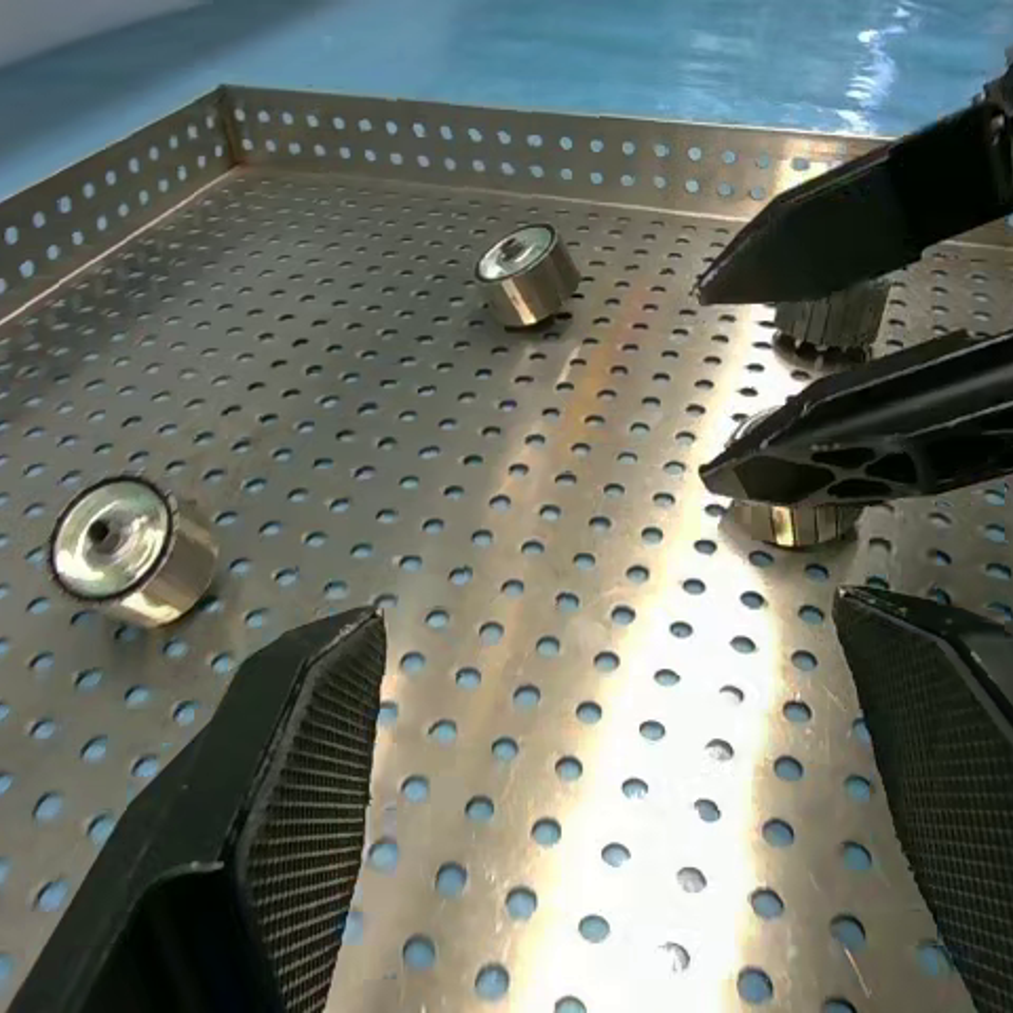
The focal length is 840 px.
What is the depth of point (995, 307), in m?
0.334
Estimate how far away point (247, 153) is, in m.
0.454
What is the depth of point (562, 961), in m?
0.171
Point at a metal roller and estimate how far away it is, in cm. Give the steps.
Pixel: (524, 273)
Endpoints: (489, 298), (568, 254)
Size in the image = √((568 - 489)² + (298 - 254)²) = 90 px
Real size ≈ 3.5 cm
Distance from the camera = focal length · real size / size in the image = 840 · 3.5 / 90 = 32.7 cm
